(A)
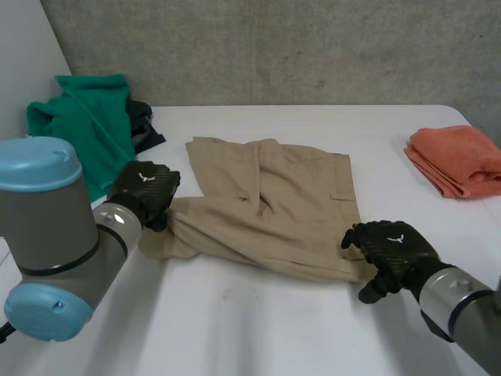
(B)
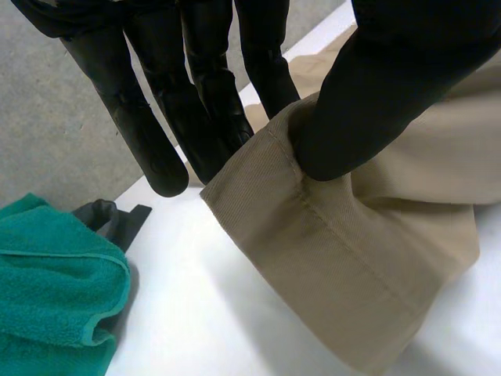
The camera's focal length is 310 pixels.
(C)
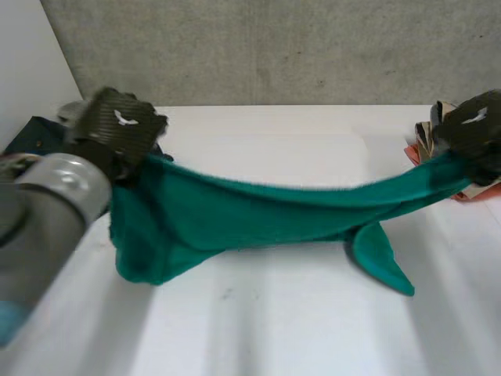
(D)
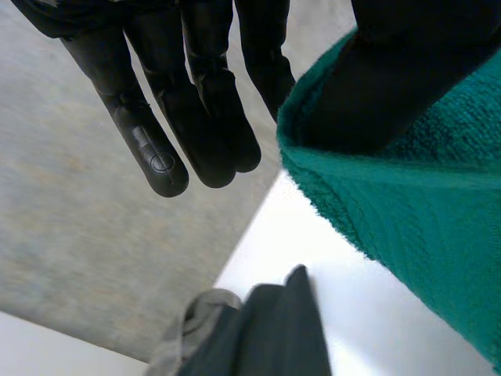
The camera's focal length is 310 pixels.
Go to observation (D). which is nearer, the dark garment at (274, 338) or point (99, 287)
dark garment at (274, 338)
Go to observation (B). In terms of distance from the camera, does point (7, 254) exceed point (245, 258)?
yep
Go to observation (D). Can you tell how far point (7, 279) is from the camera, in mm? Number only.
598
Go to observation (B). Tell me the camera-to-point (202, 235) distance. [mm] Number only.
346
